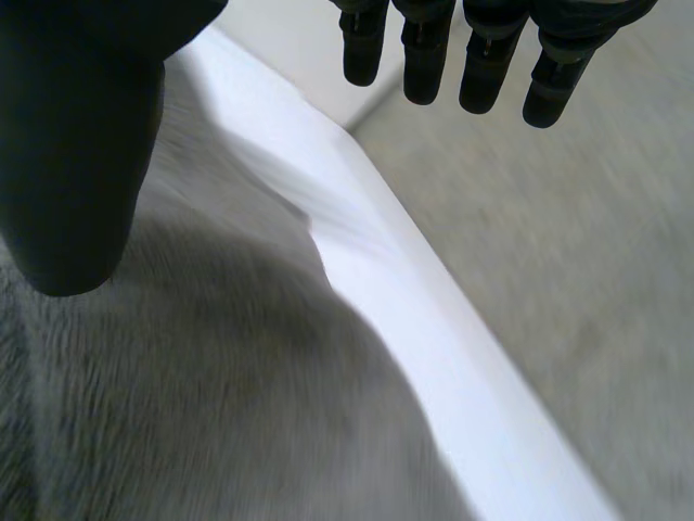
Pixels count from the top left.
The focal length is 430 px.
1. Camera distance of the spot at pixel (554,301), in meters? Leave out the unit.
0.601
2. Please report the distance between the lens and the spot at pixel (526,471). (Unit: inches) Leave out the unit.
15.1
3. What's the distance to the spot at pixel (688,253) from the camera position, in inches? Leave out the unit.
20.5
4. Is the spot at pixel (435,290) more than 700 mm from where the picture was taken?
no
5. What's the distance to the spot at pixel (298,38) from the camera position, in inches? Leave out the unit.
28.3
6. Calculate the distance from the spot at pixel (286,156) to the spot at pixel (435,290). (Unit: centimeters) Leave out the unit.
25.5
